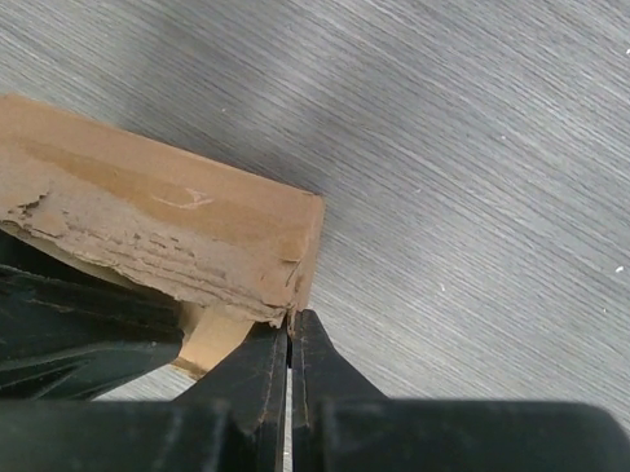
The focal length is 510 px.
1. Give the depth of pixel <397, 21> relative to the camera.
25.0 centimeters
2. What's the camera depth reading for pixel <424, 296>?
26.8 centimeters
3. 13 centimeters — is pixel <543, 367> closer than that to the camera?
no
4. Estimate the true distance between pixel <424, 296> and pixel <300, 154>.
9.8 centimeters
